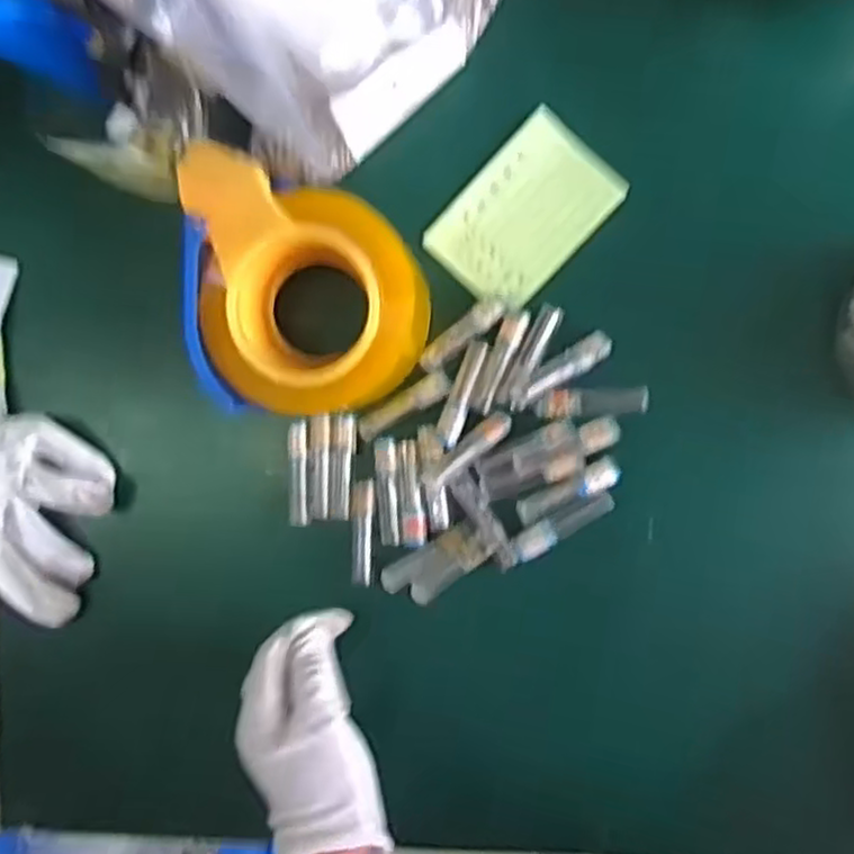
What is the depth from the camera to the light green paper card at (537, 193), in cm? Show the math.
Edges: (587, 145), (458, 281)
Actual size across the view ≈ 10.4 cm
Apparent size = √((587 - 458)² + (281 - 145)²) = 187 px
Focal length ≈ 810 px
Distance from the camera = focal length · actual size / apparent size = 810 · 10.4 / 187 = 45.0 cm
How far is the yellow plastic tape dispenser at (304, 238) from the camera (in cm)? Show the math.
Edges: (252, 157), (252, 405)
Actual size across the view ≈ 13.3 cm
Apparent size = 405 - 157 = 248 px
Distance from the camera = focal length · actual size / apparent size = 810 · 13.3 / 248 = 43.4 cm
